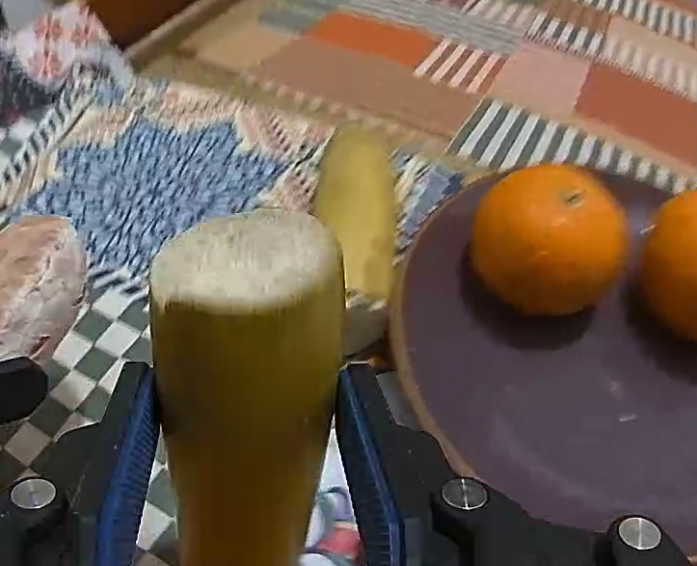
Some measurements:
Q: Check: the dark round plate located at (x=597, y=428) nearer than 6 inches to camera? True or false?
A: False.
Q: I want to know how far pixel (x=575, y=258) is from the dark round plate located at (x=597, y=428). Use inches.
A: 2.5 inches.
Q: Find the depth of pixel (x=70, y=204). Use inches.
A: 11.3 inches.
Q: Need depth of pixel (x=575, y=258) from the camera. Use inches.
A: 8.3 inches.
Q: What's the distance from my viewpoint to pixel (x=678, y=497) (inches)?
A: 7.2 inches.
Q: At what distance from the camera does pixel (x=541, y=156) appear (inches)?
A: 24.7 inches.
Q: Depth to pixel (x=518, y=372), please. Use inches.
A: 8.8 inches.
